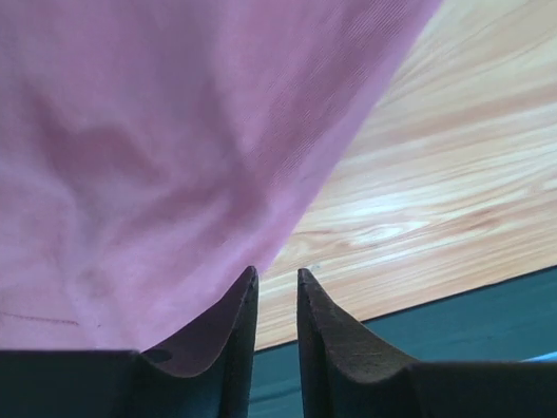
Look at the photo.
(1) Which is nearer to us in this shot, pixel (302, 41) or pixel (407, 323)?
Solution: pixel (302, 41)
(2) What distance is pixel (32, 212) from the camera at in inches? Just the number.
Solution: 6
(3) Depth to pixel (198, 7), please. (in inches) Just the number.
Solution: 5
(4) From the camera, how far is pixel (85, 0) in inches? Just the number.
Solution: 4
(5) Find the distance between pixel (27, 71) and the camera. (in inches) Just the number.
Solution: 5
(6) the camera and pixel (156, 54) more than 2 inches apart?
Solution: yes
